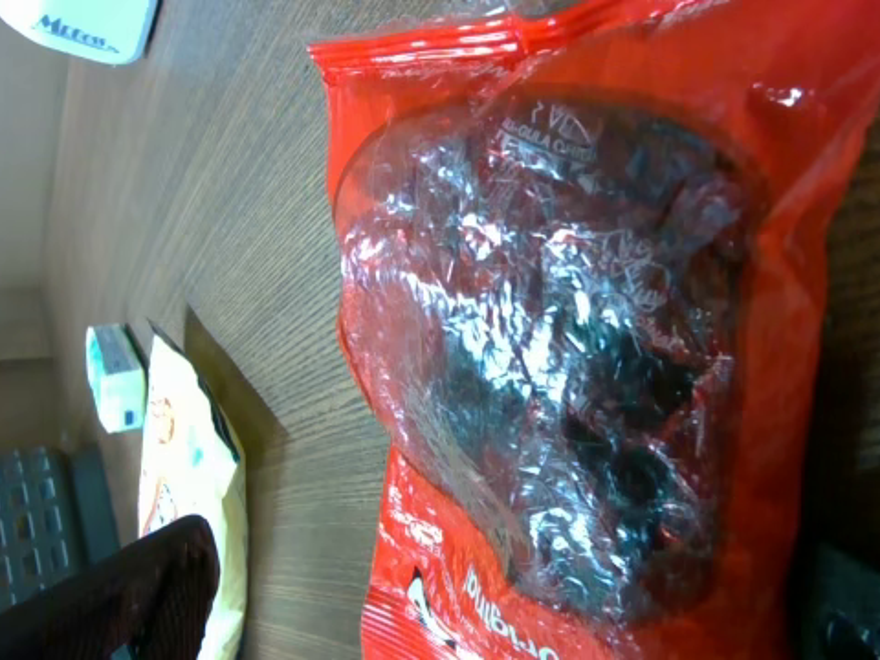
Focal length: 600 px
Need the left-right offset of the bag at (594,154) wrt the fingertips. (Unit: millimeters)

Measured left/right from the fingertips, the bag at (594,154) sits 12 millimeters right.

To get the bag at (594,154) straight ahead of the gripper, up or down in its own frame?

For pointing at the bag at (594,154), the required vertical shift in the gripper frame is up.

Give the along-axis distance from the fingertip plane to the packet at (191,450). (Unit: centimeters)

Only counting the approach direction, the packet at (191,450) is forward of the fingertip plane by 16.7 centimeters.

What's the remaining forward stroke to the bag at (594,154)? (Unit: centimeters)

The approach depth from the fingertips to the bag at (594,154) is about 0.5 centimeters.

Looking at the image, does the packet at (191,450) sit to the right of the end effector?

no

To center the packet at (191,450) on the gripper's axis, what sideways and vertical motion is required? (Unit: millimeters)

To center the packet at (191,450) on the tool axis, the gripper moves 154 millimeters left and 104 millimeters down.

